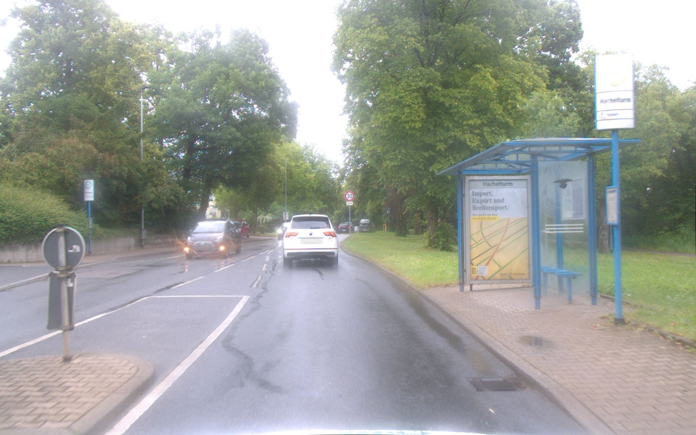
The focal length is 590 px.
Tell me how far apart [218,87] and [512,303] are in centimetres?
3501

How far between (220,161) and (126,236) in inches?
509

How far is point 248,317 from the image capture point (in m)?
9.09

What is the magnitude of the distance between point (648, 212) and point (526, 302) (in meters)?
43.0

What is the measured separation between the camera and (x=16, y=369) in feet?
18.0

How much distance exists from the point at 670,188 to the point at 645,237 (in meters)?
7.06

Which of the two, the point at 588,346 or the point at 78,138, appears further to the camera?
the point at 78,138

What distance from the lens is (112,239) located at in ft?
96.4

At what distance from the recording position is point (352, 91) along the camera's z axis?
85.8ft

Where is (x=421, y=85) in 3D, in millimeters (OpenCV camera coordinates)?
(2599, -4720, 22576)

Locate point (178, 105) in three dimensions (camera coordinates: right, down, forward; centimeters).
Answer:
(-1197, -708, 4006)

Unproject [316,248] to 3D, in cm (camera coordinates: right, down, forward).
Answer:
(-116, 100, 1813)

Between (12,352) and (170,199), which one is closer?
(12,352)

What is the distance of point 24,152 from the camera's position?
27.3 meters

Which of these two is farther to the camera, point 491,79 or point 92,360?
point 491,79

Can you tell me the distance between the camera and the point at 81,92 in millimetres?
34600

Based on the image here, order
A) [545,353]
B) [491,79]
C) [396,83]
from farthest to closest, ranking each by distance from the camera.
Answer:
[396,83] → [491,79] → [545,353]

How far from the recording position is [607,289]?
32.6 ft

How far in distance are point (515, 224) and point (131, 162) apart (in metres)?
25.3

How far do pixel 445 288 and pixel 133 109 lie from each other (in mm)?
28743

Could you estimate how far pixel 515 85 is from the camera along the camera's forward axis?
900 inches

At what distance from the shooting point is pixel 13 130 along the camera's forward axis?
3274 cm

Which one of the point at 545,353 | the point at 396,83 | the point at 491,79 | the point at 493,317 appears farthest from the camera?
the point at 396,83
